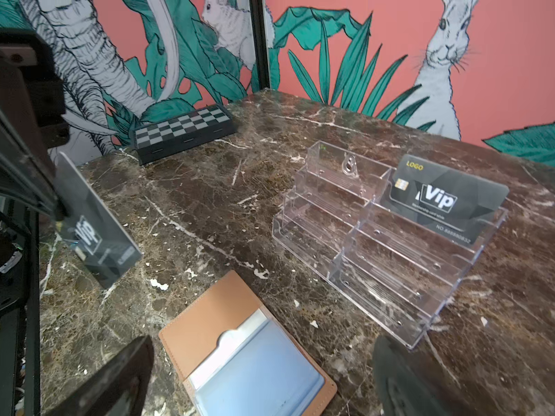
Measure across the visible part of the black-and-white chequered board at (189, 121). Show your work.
Real size ≈ 22.2 cm
Edges: (136, 139), (223, 111)
Size in pixels = √((223 - 136)² + (139 - 111)²) = 91 px
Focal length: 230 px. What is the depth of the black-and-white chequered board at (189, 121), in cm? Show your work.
Depth = focal length × real size / size in pixels = 230 × 22.2 / 91 = 56.1 cm
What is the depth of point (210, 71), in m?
0.722
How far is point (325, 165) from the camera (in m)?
0.308
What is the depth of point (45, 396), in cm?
23.3
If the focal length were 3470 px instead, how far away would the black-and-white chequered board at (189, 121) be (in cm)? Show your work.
Depth = focal length × real size / size in pixels = 3470 × 22.2 / 91 = 846.5 cm
